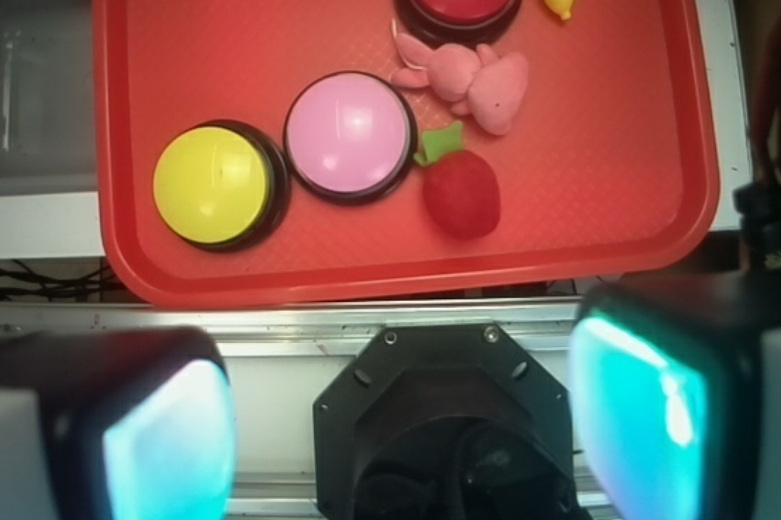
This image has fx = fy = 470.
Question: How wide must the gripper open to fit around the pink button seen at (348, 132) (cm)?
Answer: About 8.0 cm across.

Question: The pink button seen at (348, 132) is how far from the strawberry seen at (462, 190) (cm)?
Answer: I'd say 7.6 cm.

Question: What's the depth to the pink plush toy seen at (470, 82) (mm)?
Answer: The camera is 285 mm from the pink plush toy seen at (470, 82).

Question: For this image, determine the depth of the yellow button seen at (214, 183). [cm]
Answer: Depth: 27.7 cm.

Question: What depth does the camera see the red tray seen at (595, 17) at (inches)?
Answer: That's 12.6 in.

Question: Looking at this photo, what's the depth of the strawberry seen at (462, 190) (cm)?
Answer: Somewhere near 27.8 cm.

